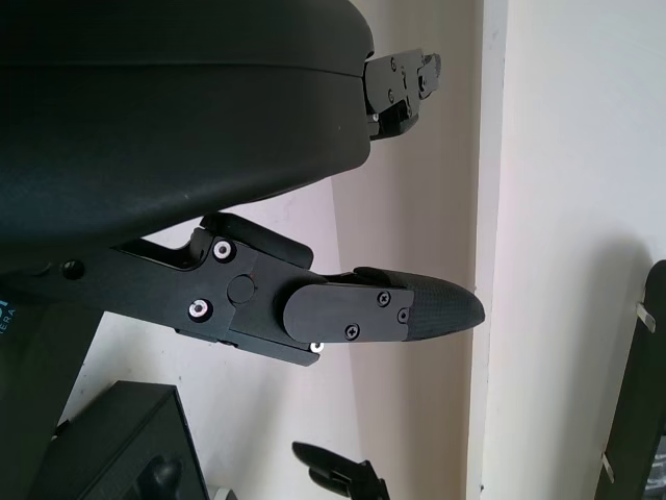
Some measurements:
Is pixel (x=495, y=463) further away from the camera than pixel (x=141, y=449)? Yep.
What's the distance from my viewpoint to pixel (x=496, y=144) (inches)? About 18.1 inches.
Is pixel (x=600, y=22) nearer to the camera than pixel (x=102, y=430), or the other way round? Pixel (x=102, y=430).
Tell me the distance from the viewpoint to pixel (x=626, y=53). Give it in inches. About 19.4 inches.
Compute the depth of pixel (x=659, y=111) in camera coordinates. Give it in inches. About 20.6 inches.
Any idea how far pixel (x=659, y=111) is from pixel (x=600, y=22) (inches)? About 5.8 inches.
